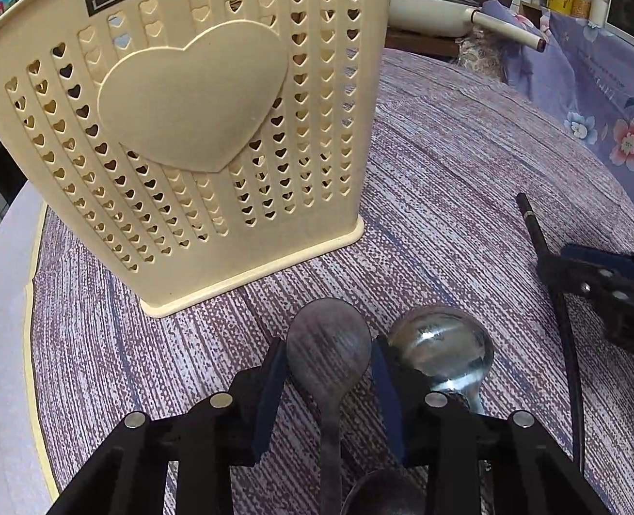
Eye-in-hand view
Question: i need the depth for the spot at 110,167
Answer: approx. 7.5 cm

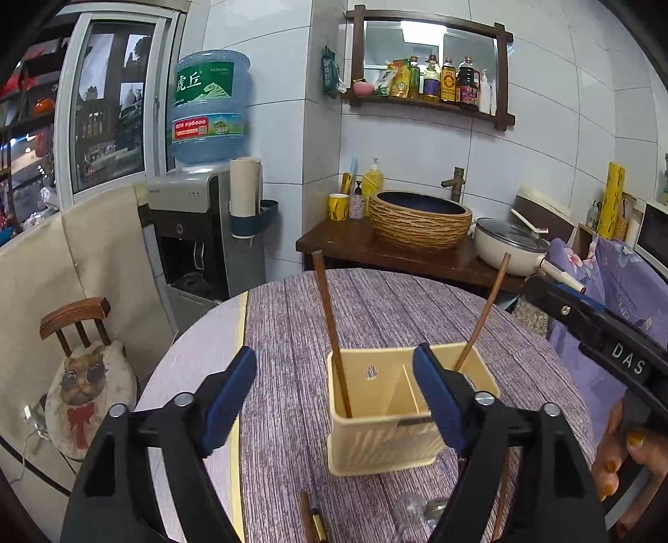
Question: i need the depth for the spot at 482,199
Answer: approx. 98.9 cm

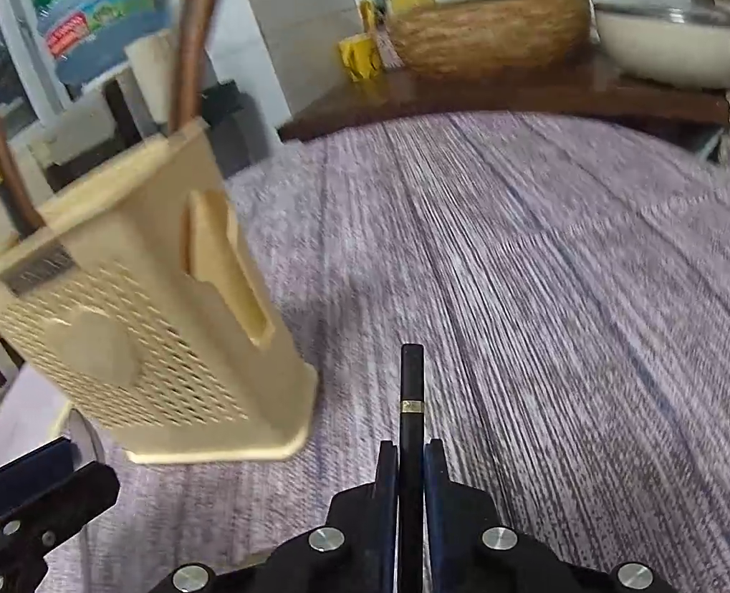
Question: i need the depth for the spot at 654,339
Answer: approx. 19.3 cm

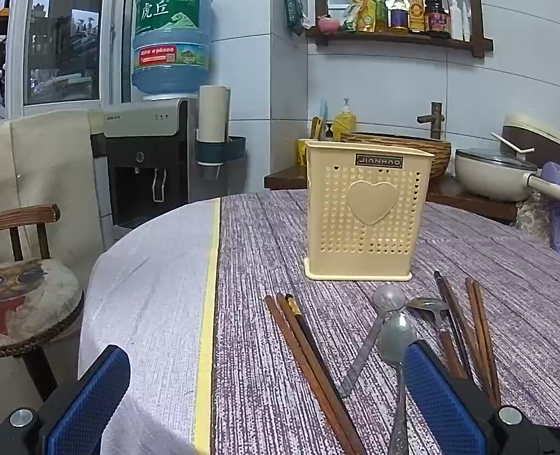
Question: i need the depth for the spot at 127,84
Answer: approx. 107.7 cm

